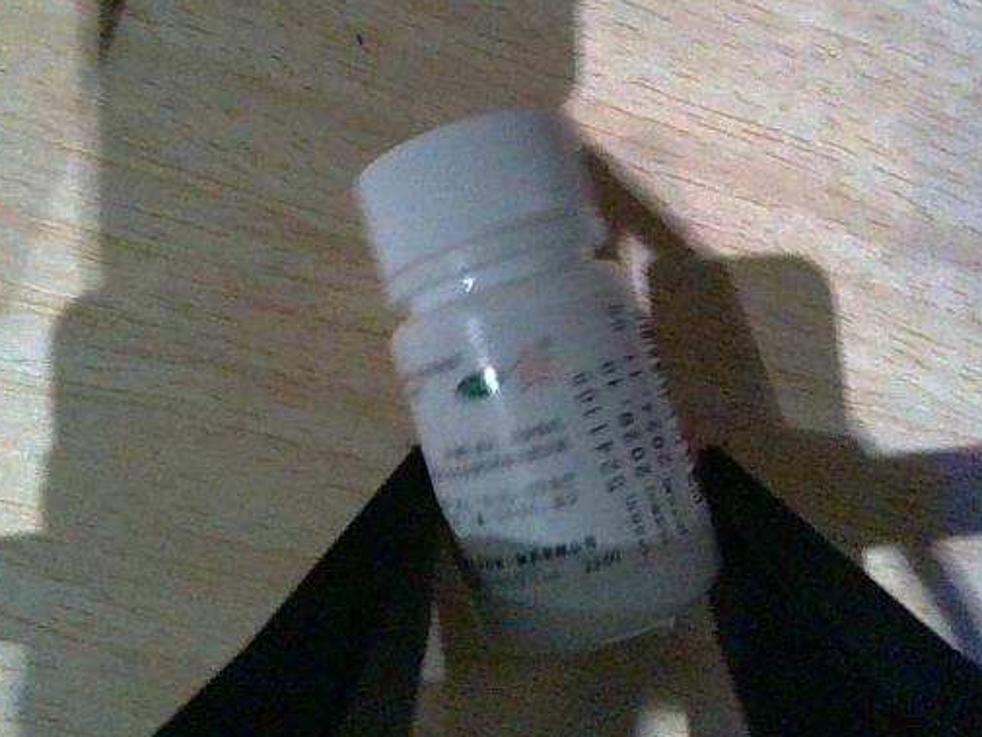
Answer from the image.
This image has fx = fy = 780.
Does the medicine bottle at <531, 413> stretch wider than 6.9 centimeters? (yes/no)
No
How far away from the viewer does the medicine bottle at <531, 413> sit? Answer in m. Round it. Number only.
0.08
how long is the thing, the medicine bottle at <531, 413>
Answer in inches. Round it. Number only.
2
